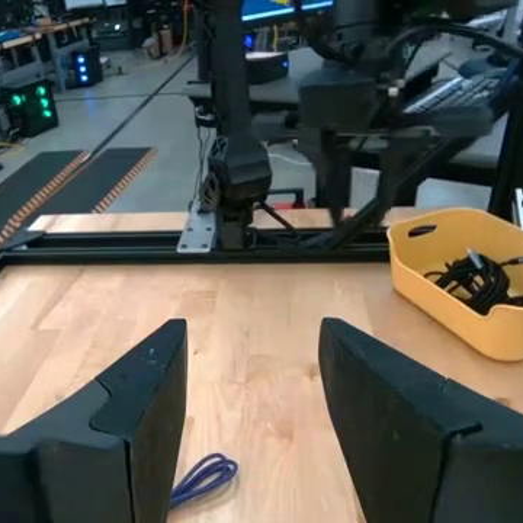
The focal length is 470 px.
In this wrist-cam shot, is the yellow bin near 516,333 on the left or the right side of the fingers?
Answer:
right
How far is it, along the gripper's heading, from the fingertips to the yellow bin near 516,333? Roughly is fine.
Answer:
Roughly 31 centimeters ahead of the tips.
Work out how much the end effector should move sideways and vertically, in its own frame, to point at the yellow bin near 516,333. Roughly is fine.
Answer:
The gripper should go 29 centimeters right and 16 centimeters down.
